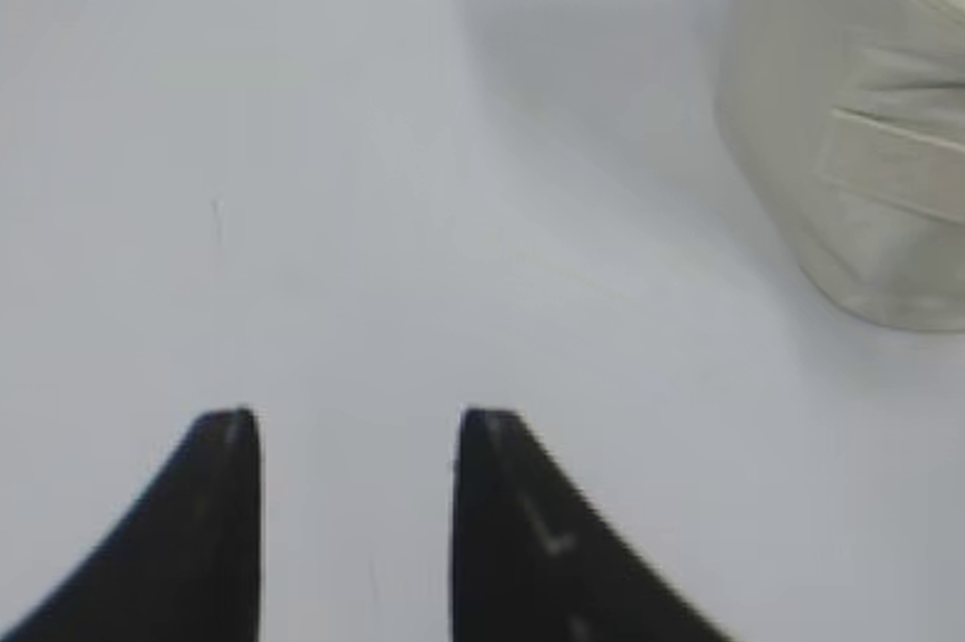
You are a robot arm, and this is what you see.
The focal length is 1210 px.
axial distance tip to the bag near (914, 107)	255 mm
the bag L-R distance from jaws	174 mm right
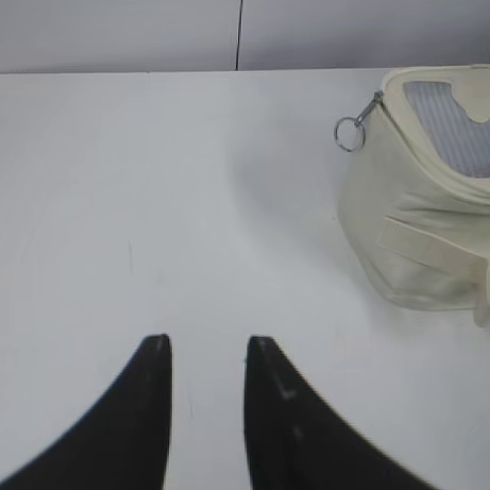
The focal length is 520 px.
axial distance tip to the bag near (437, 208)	250 mm
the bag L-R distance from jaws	164 mm right
